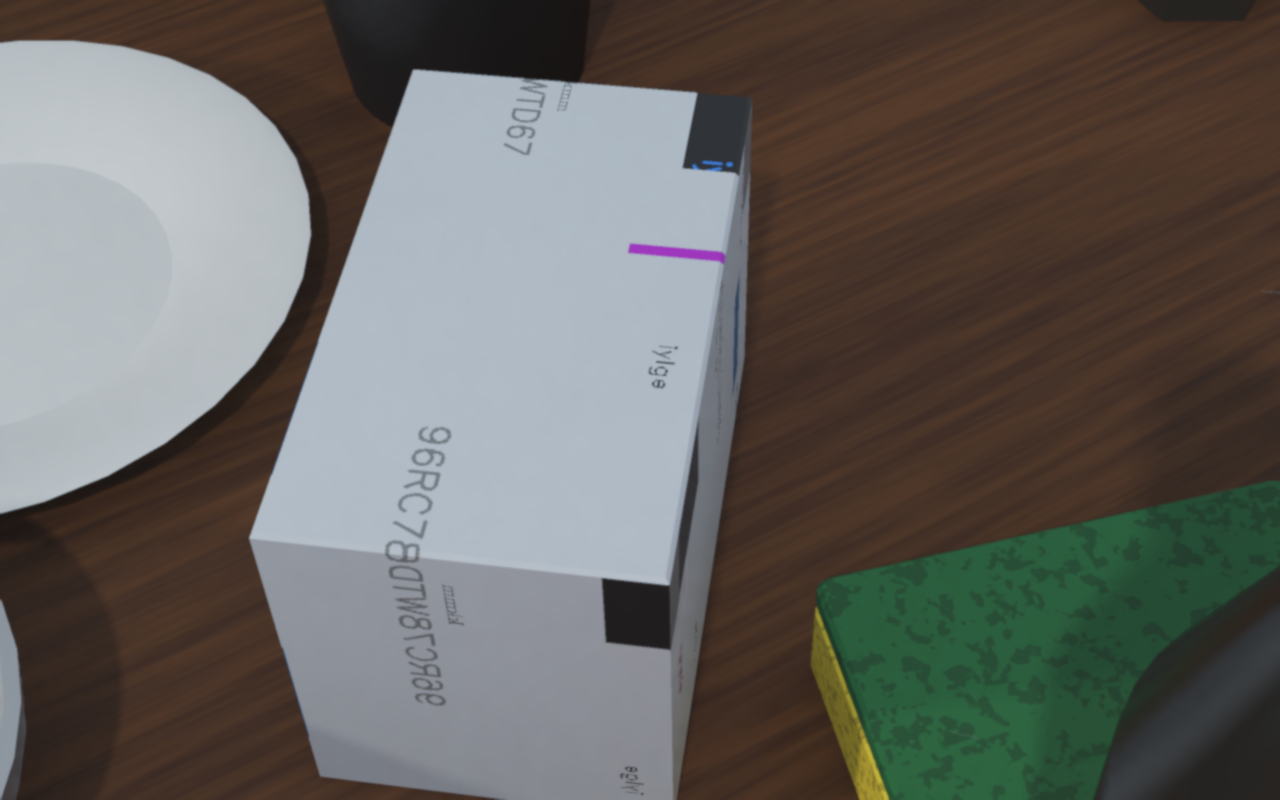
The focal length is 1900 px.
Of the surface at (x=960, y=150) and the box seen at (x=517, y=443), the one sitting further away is the surface at (x=960, y=150).
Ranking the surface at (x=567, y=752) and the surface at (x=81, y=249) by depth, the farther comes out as the surface at (x=81, y=249).
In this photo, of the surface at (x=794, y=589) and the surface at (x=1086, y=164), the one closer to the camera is the surface at (x=794, y=589).
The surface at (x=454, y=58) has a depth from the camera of 18.4 in.
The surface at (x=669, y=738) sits 13.4 in from the camera.
